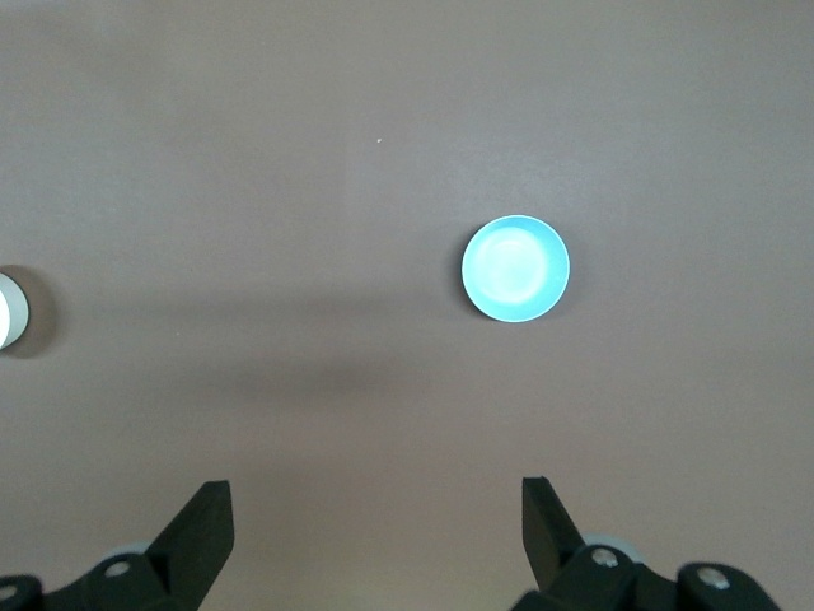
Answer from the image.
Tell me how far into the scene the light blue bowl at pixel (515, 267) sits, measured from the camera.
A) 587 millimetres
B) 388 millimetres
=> A)
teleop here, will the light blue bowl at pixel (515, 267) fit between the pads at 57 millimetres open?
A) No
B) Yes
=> A)
